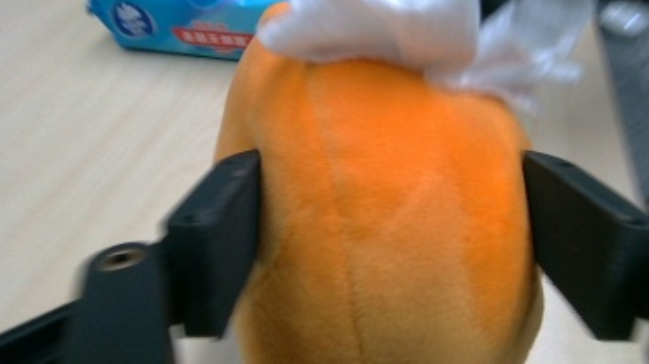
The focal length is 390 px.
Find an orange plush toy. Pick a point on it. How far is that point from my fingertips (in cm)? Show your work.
Where the fingertips would meet: at (392, 171), depth ≈ 11.2 cm
Orange plush toy: at (395, 278), depth ≈ 7.0 cm
Forward = object depth − fingertip depth = 7.0 − 11.2 = -4.2 cm
Right of the fingertips ≈ -0.3 cm
Down from the fingertips ≈ 1.7 cm
Total distance = √(forward² + right² + down²) = √((-4.2)² + (-0.3)² + 1.7²) = 4.5 cm
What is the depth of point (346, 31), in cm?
9.2
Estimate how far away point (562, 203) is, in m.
0.079
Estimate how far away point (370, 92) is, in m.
0.097
